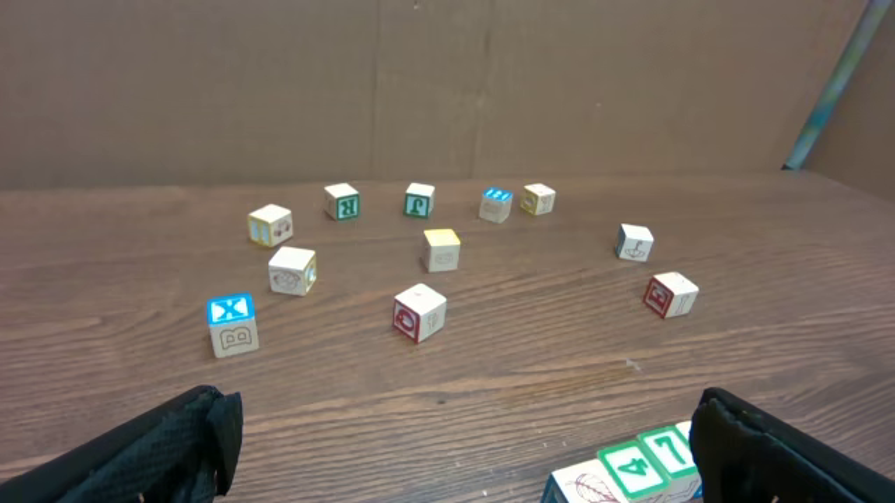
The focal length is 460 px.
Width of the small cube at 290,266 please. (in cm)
3.9 centimeters
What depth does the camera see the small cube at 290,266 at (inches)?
14.8 inches
